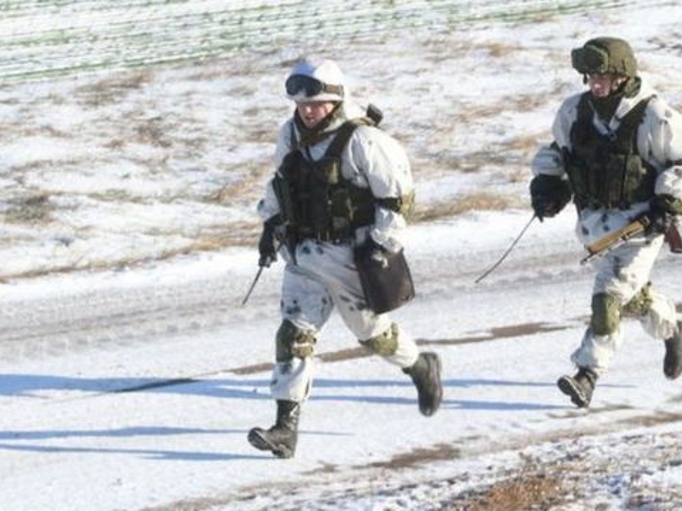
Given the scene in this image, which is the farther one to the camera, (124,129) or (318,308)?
(124,129)

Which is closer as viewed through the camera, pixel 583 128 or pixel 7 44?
pixel 583 128

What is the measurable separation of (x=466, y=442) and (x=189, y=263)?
8.86 m

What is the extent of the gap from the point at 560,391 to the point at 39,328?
5143 mm

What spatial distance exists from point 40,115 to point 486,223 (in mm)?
9992

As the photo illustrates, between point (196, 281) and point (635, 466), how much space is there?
32.9 ft

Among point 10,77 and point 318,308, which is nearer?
point 318,308

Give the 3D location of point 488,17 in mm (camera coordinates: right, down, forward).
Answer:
(1782, -2885, 41987)

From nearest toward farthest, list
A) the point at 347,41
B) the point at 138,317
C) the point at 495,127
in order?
the point at 138,317
the point at 495,127
the point at 347,41

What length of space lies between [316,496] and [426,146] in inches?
722

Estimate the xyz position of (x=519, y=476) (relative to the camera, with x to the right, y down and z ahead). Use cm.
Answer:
(74, 91, 1434)

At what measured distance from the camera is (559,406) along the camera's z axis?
1766cm

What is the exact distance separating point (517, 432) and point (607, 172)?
1.35 metres

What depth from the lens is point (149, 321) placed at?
22.2 m

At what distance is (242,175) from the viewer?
3123cm

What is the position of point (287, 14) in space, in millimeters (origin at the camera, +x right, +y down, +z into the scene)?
(-660, -2982, 42913)

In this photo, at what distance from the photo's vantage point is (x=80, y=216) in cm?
2828

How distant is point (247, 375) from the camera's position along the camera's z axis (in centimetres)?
1941

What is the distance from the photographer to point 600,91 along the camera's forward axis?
16475 mm

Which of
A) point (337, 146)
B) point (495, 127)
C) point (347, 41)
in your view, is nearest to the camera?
point (337, 146)

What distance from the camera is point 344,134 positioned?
15711 millimetres

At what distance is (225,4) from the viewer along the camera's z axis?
4426 cm

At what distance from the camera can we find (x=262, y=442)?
51.9 feet
